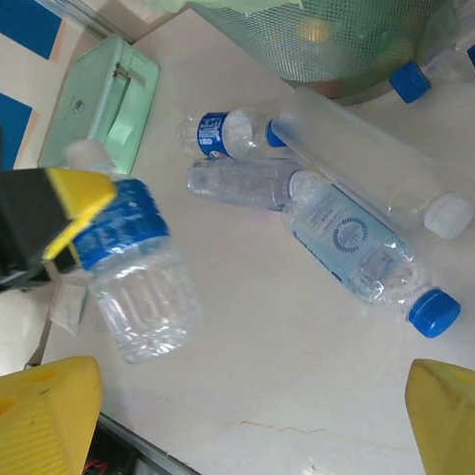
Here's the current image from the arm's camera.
Would you disagree or agree that, from the camera's view, the blue-capped bottle located at <356, 247> is not on the gripper's left?
agree
Where should a highlight box go to cover the blue-capped bottle located at <356, 247>, right or left?
right
